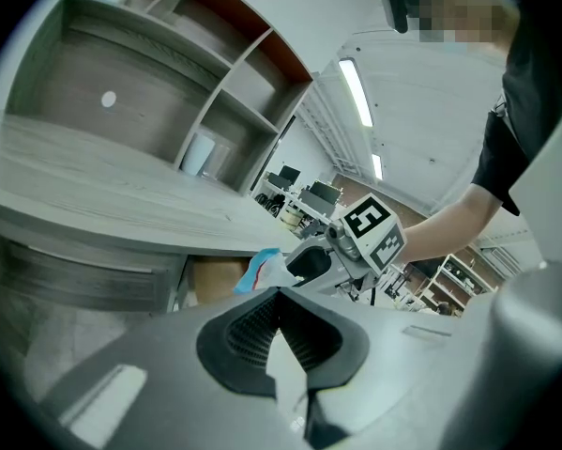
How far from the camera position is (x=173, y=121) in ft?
1.057

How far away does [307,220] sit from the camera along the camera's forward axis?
3.647 meters

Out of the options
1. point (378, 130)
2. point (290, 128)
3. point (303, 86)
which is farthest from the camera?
point (290, 128)

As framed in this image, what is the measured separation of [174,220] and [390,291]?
166.05 inches

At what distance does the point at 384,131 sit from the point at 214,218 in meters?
3.455

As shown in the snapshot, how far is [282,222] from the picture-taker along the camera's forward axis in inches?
122.30

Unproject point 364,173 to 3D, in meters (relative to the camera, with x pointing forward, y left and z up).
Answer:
(4.060, -2.729, 1.656)

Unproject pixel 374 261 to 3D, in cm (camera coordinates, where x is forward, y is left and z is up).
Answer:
(15.7, -11.7, -4.7)

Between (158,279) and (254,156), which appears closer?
(158,279)

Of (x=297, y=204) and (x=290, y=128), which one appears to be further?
(x=290, y=128)

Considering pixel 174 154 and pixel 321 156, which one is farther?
pixel 321 156

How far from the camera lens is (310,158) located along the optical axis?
4303mm

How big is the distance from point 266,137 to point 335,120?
10.490 ft

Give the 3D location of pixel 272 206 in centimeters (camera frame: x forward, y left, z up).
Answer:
(352.6, 21.3, 47.4)

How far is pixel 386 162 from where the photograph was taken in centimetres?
309.6

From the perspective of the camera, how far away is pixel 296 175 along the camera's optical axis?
3159 millimetres

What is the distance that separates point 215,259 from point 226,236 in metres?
0.135

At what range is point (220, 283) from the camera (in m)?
0.280

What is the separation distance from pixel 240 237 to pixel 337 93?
3164 mm

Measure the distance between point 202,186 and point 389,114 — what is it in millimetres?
3016

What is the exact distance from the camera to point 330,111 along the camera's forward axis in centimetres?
238.8

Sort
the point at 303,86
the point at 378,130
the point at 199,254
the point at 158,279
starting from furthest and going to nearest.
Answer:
the point at 378,130
the point at 303,86
the point at 158,279
the point at 199,254

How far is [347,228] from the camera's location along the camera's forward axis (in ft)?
0.638
